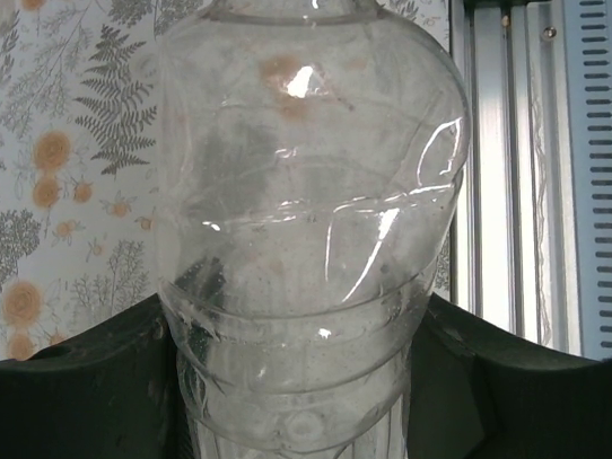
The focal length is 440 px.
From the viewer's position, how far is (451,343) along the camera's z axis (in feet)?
0.272

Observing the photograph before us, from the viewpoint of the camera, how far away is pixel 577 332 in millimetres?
332

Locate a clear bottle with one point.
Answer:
(308, 227)

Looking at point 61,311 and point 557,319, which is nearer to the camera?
point 557,319

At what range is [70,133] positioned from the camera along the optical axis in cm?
42.0

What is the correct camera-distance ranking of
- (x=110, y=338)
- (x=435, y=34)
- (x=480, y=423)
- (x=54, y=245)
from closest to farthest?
(x=480, y=423) → (x=110, y=338) → (x=435, y=34) → (x=54, y=245)

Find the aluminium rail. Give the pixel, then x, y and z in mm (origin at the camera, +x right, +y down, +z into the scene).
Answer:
(515,170), at (168, -47, 354)

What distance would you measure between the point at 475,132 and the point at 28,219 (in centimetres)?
41.4

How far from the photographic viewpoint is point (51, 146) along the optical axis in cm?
42.1

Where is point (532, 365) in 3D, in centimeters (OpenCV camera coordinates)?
(3.3, 2.0, 6.6)

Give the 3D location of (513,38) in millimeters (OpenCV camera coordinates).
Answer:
(175, -161, 369)

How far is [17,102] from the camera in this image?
0.435 m

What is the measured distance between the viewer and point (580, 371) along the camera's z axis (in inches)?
1.62

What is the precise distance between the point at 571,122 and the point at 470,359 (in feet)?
1.161

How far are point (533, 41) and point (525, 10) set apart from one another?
29 mm

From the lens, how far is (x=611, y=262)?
1.098 ft

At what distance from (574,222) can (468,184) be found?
0.084 meters

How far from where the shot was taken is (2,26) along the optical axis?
44.9 cm

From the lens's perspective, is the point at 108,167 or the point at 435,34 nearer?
the point at 435,34
